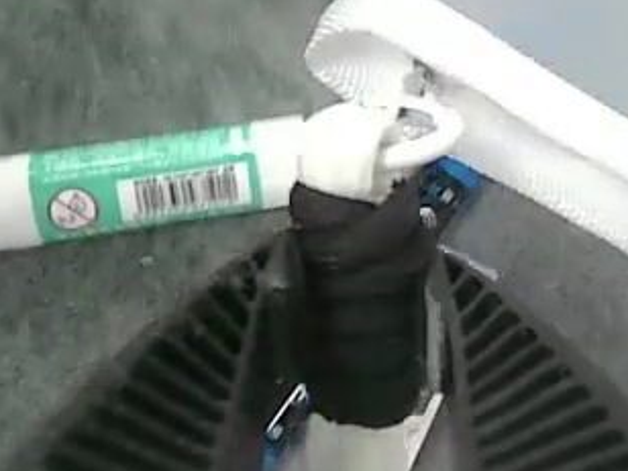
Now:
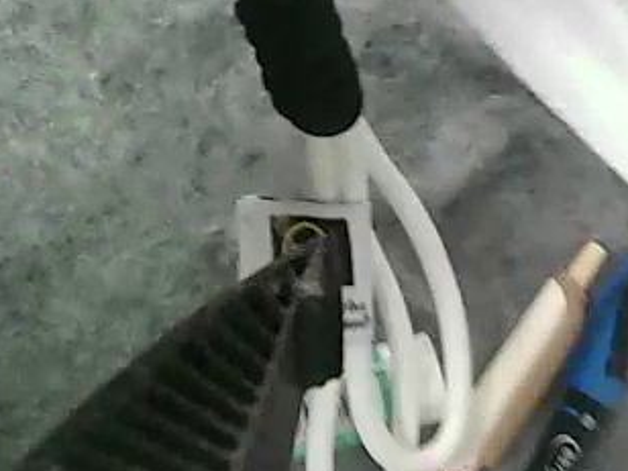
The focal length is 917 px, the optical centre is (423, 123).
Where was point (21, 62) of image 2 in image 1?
out of view
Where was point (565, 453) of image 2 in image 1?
hidden
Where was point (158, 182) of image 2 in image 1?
out of view
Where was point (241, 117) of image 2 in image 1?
out of view
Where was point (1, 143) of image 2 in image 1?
out of view
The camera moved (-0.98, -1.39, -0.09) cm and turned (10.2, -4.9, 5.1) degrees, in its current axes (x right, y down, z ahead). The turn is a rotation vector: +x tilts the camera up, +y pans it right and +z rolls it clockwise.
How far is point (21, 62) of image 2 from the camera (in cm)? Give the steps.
Match in image 1: out of view, so can't triangulate
Depth by eye ≈ 23.5 cm
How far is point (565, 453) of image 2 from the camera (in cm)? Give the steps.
Match in image 1: hidden, so can't triangulate
Depth by eye ≈ 21.2 cm
